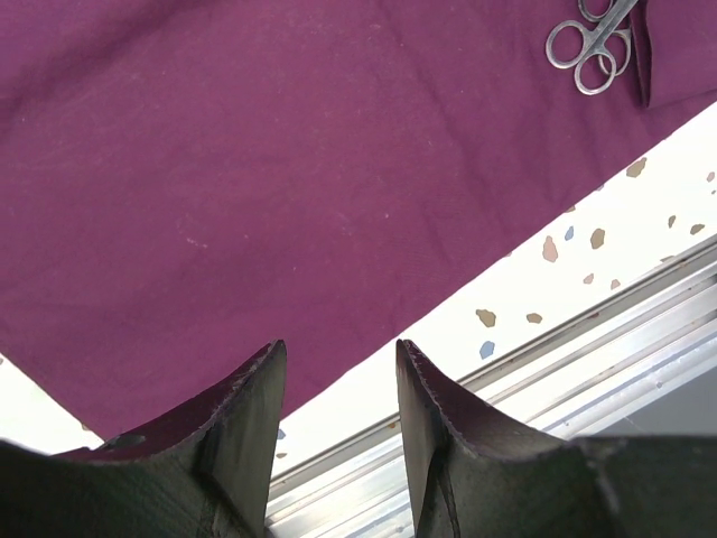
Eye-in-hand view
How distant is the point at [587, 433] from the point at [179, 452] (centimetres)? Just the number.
38.0
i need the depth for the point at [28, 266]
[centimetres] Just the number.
25.4
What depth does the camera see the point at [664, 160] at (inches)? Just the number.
12.6
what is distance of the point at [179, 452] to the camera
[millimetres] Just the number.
61
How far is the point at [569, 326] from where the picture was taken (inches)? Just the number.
13.3
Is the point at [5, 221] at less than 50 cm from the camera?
yes
